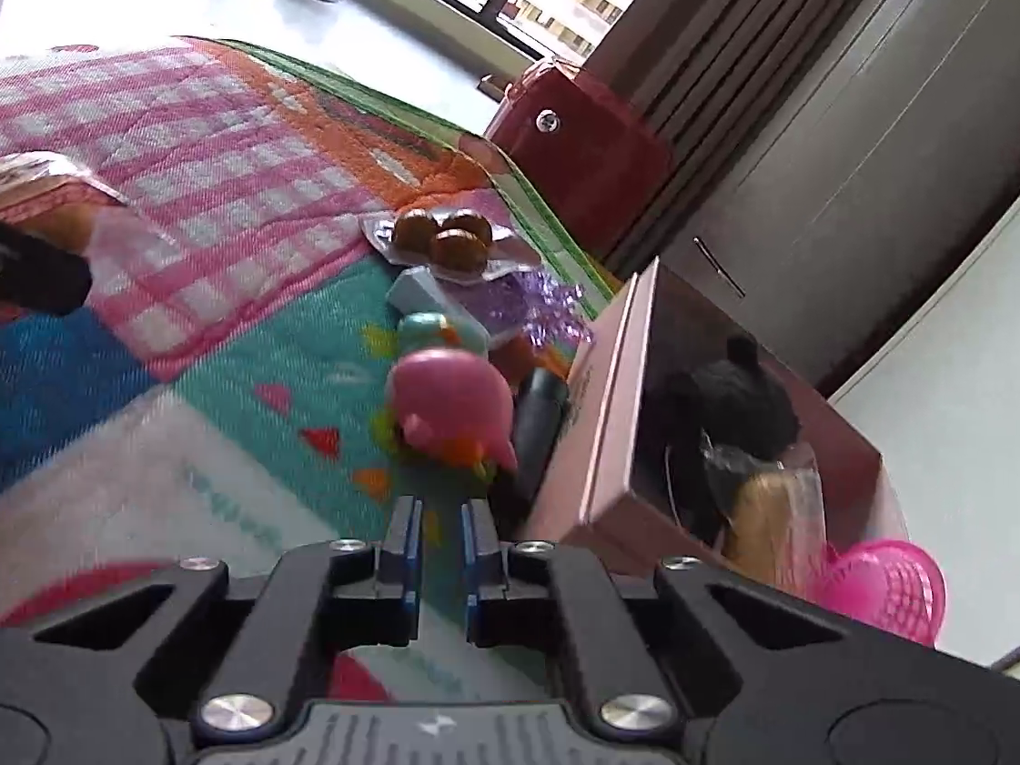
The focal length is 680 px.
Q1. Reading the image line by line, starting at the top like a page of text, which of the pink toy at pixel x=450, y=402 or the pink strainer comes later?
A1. the pink strainer

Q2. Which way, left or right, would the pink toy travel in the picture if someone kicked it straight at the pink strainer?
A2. right

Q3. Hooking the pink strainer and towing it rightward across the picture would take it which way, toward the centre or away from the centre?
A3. away from the centre

